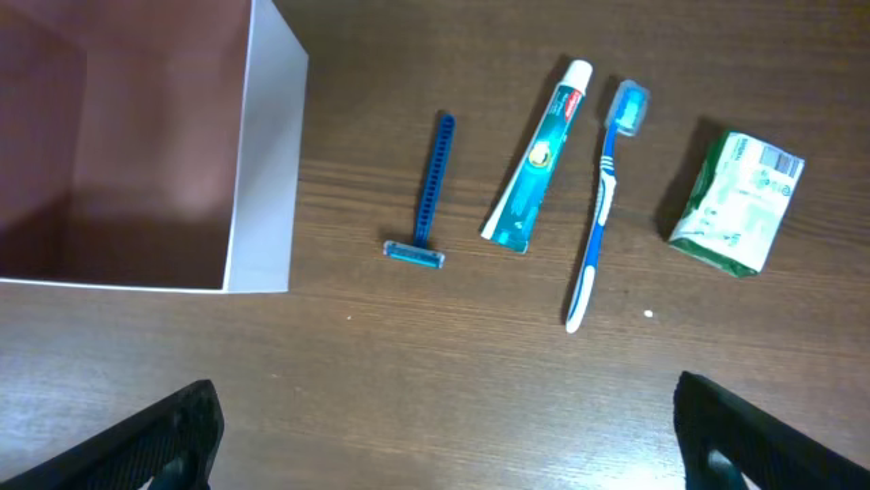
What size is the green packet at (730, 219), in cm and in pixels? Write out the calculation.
Real size ~ 8.9 cm
Edges: (711, 264), (765, 143)
Size in the image = sqrt((765 - 711)**2 + (264 - 143)**2) = 133 px
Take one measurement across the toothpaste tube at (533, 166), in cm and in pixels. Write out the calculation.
Real size ~ 14.6 cm
Edges: (503, 244), (576, 60)
Size in the image = sqrt((576 - 503)**2 + (244 - 60)**2) = 198 px
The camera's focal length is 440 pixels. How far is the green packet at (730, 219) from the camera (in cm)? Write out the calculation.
Depth = focal length * real size / size in the image = 440 * 8.9 / 133 = 29.4 cm
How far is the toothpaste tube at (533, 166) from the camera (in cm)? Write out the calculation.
Depth = focal length * real size / size in the image = 440 * 14.6 / 198 = 32.4 cm
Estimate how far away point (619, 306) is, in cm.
32.3
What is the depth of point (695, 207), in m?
0.30
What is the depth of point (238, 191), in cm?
25.5
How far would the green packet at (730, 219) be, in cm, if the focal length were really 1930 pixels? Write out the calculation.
Depth = focal length * real size / size in the image = 1930 * 8.9 / 133 = 129.2 cm
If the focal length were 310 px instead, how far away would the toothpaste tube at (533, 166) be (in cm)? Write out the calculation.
Depth = focal length * real size / size in the image = 310 * 14.6 / 198 = 22.9 cm
